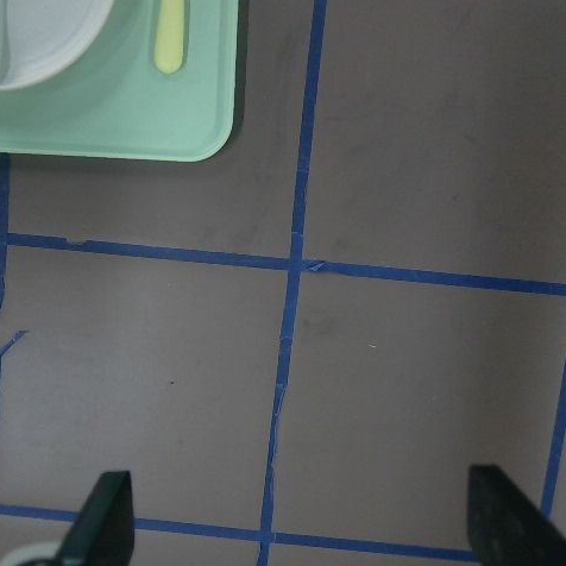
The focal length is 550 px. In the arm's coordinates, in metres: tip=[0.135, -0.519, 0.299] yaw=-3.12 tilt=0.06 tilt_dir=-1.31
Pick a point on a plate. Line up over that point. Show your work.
Plate: pixel (51, 31)
Spot straight below the gripper: (278, 334)
Offset right in the picture ≈ -0.175 m
Offset up in the picture ≈ 0.248 m
Picture right, in the arm's axes = (cos(yaw), sin(yaw)) = (cos(-3.12), sin(-3.12)) = (-1.000, -0.022)
Picture up, in the arm's axes = (-sin(yaw), cos(yaw)) = (0.022, -1.000)
Move = offset right · picture right + offset up · picture up = -0.175 · (-1.000, -0.022) + 0.248 · (0.022, -1.000) = (0.180, -0.244) m
Goal = tip + move = (0.135, -0.519) + (0.180, -0.244) = (0.315, -0.763) m
Distance to move = √(0.180² + (-0.244)²) = 0.303 m
Lined up before moving (within 0.02 m)? 0.303 ≥ 0.02, so no
